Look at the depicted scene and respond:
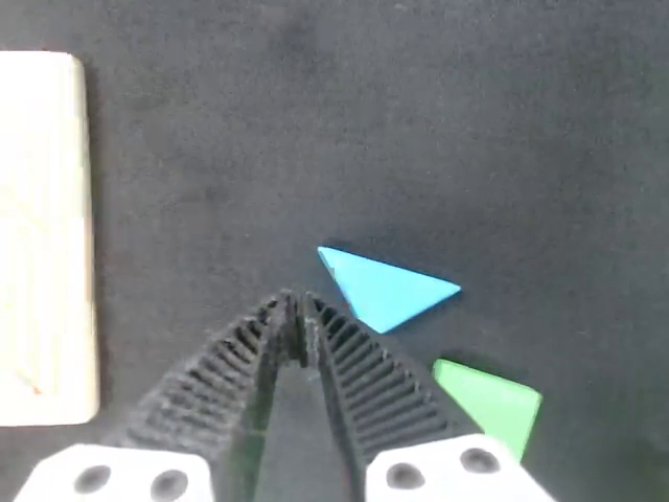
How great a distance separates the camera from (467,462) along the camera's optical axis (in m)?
0.078

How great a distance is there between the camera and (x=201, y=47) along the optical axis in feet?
0.528

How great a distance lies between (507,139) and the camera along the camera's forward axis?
0.553 feet

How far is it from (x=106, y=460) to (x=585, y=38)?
191 mm

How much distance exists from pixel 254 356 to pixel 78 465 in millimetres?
38

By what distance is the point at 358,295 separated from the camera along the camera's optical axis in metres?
0.158

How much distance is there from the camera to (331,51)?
0.164 meters

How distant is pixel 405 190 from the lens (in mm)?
167

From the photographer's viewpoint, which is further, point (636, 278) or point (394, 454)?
point (636, 278)

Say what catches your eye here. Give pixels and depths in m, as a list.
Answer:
- light blue triangle [389, 290]: 0.158 m

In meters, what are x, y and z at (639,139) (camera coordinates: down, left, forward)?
(-0.037, -0.112, 0.172)

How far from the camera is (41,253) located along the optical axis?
155 millimetres

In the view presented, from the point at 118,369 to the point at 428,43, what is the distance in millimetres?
154

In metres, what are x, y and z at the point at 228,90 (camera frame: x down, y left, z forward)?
(-0.052, 0.034, 0.162)

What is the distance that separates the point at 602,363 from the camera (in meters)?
0.172

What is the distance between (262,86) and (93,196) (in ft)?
0.223

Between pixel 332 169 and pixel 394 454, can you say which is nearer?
pixel 394 454

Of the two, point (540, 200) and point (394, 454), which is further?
point (540, 200)
